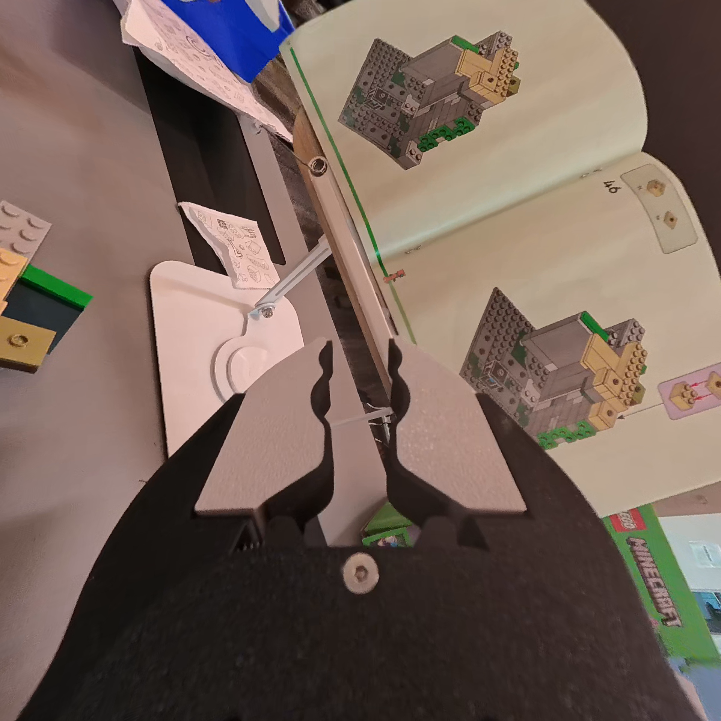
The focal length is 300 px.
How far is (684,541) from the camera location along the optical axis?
3.296 metres

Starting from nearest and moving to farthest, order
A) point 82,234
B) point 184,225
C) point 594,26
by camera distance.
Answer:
point 594,26, point 82,234, point 184,225

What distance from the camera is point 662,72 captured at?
0.593ft

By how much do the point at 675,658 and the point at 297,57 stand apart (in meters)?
0.521

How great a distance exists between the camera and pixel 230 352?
28.8 centimetres

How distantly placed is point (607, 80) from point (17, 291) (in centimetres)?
32.3

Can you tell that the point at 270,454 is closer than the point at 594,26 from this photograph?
Yes

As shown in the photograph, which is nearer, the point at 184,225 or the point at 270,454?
the point at 270,454

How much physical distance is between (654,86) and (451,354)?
0.200m

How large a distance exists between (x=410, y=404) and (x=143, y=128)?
40.9 cm

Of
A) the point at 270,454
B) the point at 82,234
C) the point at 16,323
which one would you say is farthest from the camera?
the point at 82,234

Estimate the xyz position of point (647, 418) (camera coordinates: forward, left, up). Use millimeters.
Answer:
(175, -166, -34)

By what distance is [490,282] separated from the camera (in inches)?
7.19

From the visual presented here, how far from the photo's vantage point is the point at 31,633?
14.8 centimetres

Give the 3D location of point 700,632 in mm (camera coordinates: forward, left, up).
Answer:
(223, -251, -201)

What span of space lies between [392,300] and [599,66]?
173 mm

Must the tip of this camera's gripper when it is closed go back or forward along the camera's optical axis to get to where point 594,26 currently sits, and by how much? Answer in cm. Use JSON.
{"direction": "forward", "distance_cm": 2.8}

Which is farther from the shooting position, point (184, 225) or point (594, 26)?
point (184, 225)

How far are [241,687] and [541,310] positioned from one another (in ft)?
0.654

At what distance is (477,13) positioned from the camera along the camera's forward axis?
0.191m

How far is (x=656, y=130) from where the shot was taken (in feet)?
0.589

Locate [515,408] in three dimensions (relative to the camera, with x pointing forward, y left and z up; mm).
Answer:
(181, -93, -28)

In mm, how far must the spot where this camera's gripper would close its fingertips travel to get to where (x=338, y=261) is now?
88

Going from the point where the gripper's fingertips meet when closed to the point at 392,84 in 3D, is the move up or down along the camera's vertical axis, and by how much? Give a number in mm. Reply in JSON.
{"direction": "up", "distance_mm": 166}

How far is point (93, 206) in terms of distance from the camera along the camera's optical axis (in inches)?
9.57

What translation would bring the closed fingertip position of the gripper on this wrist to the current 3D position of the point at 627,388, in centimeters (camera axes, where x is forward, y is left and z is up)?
(3.1, -15.5, -2.5)

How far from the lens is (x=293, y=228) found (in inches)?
18.35
